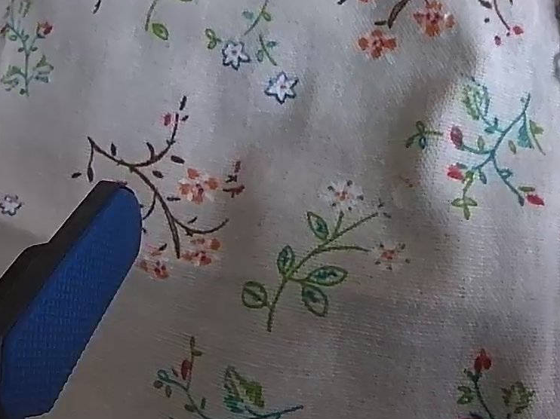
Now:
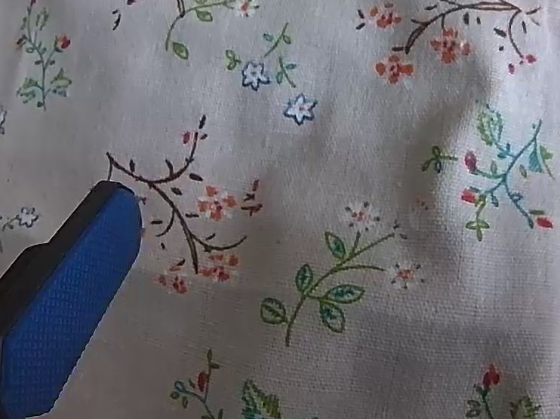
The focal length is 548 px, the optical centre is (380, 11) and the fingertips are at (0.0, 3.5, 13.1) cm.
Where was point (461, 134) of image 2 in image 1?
[446, 109]
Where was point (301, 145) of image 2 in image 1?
[282, 124]
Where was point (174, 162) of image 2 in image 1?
[155, 145]
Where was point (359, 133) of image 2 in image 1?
[341, 110]
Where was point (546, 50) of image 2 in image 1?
[533, 21]
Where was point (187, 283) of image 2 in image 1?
[169, 268]
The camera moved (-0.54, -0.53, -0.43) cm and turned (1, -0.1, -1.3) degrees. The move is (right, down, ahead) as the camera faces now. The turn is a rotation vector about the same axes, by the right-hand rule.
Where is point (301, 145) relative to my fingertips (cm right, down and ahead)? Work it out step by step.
Match in image 1: (282, 124)
Lens distortion: small
Corrected for the turn = (282, 124) rotated by (-1, 0.1, 1.3) degrees = (280, 132)
Shift in x = 280 - 301 = -21 px
Pixels from centre = 280 - 380 = -100 px
Depth = (focal length * move right - pixels from centre * move ahead) / shift = (548 * (-0.54) - (-100) * (-0.43)) / (-21) = (-295.92 - 43) / (-21) = -338.92 / (-21) = 16.1 cm
Right of the camera = (x - centre x) * depth / focal length = (301 - 380) * 16.1 / 548 = -2.3 cm
Down from the camera = (y - centre y) * depth / focal length = (145 - 11) * 16.1 / 548 = 3.9 cm
From the fingertips = (right, down, depth) - fingertips = (-2.3, 3.9, 16.1) - (0.0, 3.5, 13.1) = (-2.3, 0.4, 3.0) cm
If I closed now, would that point be between the fingertips? no
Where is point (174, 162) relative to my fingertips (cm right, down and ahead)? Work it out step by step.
Match in image 1: (155, 145)
Lens distortion: too large to triangulate
Estimated depth ~ 15.6 cm
Right of the camera ~ -6.3 cm
Down from the camera ~ 4.7 cm
From the fingertips = (right, down, depth) - fingertips = (-6.3, 4.7, 15.6) - (0.0, 3.5, 13.1) = (-6.3, 1.2, 2.5) cm
If I closed now, would that point be between the fingertips? no
